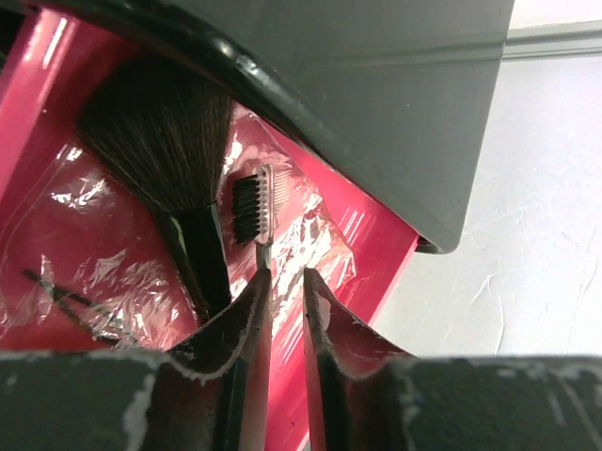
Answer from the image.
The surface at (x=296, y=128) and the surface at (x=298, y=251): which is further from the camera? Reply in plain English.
Between the surface at (x=296, y=128) and the surface at (x=298, y=251), the object deeper in the scene is the surface at (x=298, y=251).

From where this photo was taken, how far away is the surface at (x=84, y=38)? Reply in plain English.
Along the camera's viewing axis, the surface at (x=84, y=38) is 6.4 centimetres out.

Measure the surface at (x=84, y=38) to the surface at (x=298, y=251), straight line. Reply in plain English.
The distance separating the surface at (x=84, y=38) and the surface at (x=298, y=251) is roughly 11.4 centimetres.

